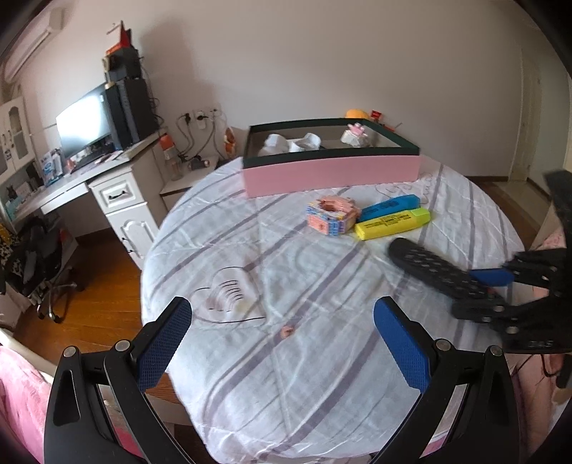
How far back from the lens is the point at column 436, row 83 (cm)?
106.6 cm or so.
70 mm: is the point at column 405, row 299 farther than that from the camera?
Yes.
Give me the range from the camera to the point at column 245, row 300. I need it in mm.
Roughly 176 mm.
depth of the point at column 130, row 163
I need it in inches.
30.6 in from the camera.
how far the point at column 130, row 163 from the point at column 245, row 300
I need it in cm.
Roughly 95.4 cm.
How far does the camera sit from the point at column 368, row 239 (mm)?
The depth is 217 mm.
